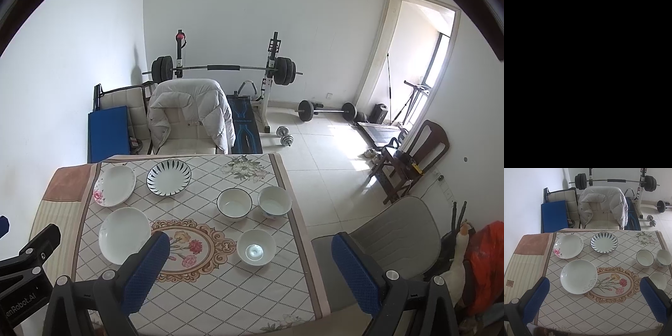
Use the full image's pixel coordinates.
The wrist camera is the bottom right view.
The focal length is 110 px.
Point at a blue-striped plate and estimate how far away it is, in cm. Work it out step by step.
Pixel: (604, 242)
Edges: (590, 245), (617, 240)
Apparent size = sqrt((617 - 590)^2 + (245 - 240)^2) = 27 px
True size: about 18.8 cm
Distance from the camera = focal length * true size / apparent size = 110 * 18.8 / 27 = 76.6 cm
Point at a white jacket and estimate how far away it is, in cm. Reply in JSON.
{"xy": [602, 205], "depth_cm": 119.2}
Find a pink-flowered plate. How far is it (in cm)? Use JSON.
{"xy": [568, 246], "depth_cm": 74.6}
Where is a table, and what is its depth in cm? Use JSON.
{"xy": [611, 313], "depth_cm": 45.8}
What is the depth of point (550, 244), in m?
0.768
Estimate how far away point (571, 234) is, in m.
0.800
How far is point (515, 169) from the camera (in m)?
0.586
